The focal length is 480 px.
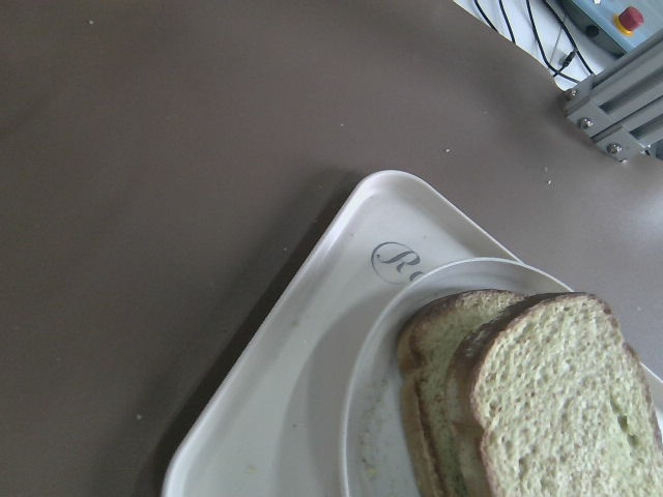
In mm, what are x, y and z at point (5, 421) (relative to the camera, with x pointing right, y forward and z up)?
(-127, 186, -66)

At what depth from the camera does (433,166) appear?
334 mm

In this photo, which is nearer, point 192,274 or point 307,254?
point 192,274

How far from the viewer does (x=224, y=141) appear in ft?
0.874

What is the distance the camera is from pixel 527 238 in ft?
1.178

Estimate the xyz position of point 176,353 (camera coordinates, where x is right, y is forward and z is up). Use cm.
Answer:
(-6.9, 21.4, -4.5)

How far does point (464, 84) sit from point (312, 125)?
0.494 feet

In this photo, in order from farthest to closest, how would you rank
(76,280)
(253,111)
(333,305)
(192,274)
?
(253,111) → (333,305) → (192,274) → (76,280)

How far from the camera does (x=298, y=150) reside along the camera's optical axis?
0.935 ft

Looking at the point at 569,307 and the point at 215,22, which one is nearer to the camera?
the point at 569,307

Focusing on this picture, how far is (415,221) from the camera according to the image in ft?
0.985

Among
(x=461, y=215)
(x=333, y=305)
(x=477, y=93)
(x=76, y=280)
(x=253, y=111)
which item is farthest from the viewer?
(x=477, y=93)

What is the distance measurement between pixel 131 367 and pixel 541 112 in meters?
0.378

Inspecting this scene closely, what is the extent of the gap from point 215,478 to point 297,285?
0.308 feet

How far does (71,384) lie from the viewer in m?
0.196

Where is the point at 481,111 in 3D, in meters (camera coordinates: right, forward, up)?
(0.117, 0.378, 0.110)

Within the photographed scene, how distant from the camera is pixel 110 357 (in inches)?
8.05

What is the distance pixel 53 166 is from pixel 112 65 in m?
0.064

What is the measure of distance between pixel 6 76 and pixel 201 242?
0.392ft

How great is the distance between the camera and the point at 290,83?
30.2cm

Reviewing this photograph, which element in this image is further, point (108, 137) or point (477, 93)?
point (477, 93)

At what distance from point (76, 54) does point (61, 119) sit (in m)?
0.038

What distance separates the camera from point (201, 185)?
0.252 meters
